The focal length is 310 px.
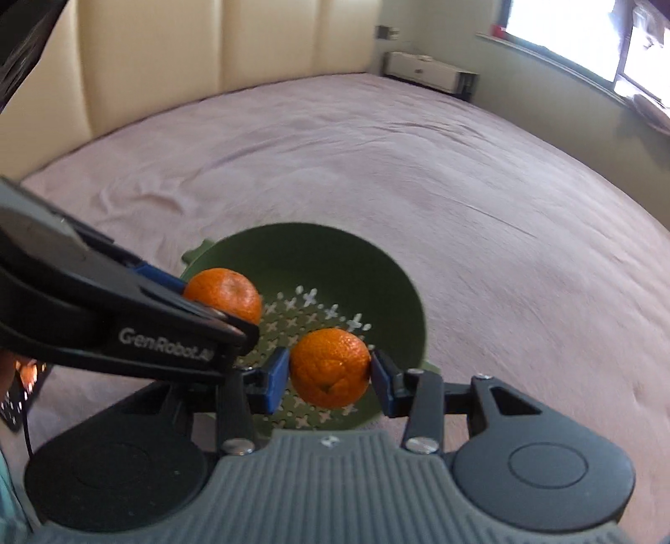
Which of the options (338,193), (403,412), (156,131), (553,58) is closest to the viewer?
(403,412)

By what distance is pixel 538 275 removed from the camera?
40.3 centimetres

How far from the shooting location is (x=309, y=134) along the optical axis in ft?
2.179

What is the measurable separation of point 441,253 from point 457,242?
0.046 meters

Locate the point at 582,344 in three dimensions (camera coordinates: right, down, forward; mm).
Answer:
(338, 85, 316)

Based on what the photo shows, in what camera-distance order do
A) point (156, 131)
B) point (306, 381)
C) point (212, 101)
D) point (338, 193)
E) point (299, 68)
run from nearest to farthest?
point (306, 381) < point (338, 193) < point (156, 131) < point (212, 101) < point (299, 68)

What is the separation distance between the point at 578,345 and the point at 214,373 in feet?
1.415

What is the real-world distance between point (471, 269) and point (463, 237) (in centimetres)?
7.3

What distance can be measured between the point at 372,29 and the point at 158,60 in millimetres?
1098

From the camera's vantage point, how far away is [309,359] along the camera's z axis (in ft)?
0.456

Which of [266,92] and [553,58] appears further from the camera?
[553,58]

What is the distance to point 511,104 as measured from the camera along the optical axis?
1.552m

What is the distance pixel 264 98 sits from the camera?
0.876 m

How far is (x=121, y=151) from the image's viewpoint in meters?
0.573

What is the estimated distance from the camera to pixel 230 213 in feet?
1.401

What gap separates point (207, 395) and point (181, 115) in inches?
36.49

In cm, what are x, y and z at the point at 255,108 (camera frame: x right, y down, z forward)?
(-22.2, -50.5, 79.5)

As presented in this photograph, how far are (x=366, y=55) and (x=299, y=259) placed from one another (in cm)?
153.1

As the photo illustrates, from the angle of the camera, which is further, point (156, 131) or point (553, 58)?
point (553, 58)

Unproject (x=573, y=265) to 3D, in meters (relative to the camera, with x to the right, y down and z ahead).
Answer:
(0.425, -0.027, 0.432)

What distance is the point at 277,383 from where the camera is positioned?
11.1cm

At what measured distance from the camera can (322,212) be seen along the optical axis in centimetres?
44.8

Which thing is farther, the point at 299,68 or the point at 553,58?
the point at 553,58
